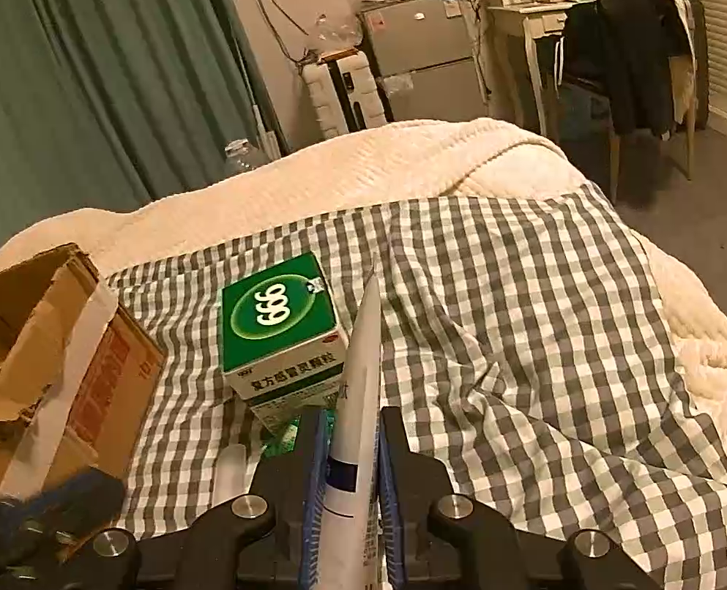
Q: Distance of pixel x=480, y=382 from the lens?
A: About 28.8 cm
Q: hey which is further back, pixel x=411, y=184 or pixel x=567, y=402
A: Pixel x=411, y=184
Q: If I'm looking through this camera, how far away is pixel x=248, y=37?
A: About 185.8 cm
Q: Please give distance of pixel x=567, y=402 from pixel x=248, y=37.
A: About 216.5 cm
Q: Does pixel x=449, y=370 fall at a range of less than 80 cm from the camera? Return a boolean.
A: True
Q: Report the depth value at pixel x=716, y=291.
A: About 103.9 cm
